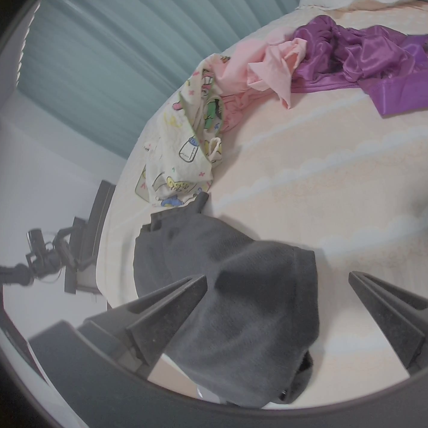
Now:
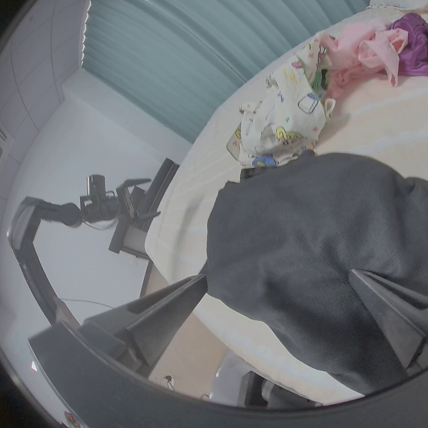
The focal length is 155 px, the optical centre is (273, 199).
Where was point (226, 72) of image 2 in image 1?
[156, 81]
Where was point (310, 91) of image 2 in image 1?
[191, 135]
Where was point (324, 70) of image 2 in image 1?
[216, 99]
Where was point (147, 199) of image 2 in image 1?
[89, 230]
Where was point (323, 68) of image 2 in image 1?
[214, 97]
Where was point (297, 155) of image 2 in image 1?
[196, 195]
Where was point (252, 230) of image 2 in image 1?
[158, 283]
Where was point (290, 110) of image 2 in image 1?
[173, 160]
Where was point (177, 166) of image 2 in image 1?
[114, 187]
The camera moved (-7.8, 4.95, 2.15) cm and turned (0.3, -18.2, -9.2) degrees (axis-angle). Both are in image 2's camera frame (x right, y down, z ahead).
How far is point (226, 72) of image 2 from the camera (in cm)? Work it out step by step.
Same point in image 1: (156, 81)
Lens distortion: too large to triangulate
Depth by eye ≈ 131.5 cm
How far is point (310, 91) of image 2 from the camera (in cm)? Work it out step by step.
Same point in image 1: (191, 135)
Lens distortion: too large to triangulate
Depth by eye ≈ 17.5 cm
